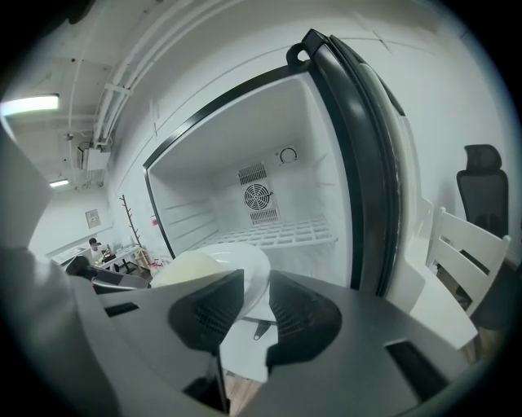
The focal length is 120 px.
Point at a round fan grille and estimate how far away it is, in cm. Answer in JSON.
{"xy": [257, 197], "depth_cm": 37.0}
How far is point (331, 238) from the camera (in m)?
0.18
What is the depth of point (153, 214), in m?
1.04
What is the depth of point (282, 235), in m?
0.25
